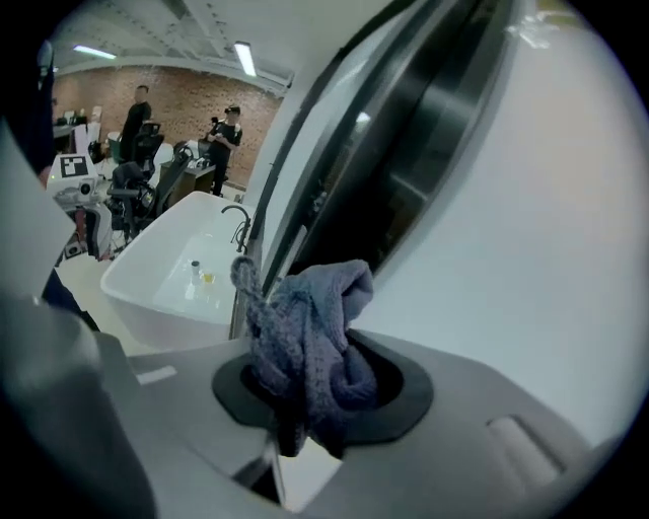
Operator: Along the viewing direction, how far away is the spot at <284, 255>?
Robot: 23.9 centimetres
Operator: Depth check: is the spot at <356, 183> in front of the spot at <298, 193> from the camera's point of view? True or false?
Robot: True
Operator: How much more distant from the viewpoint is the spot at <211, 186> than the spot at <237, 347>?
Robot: 184.2 centimetres
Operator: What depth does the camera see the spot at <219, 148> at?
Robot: 169.7 centimetres
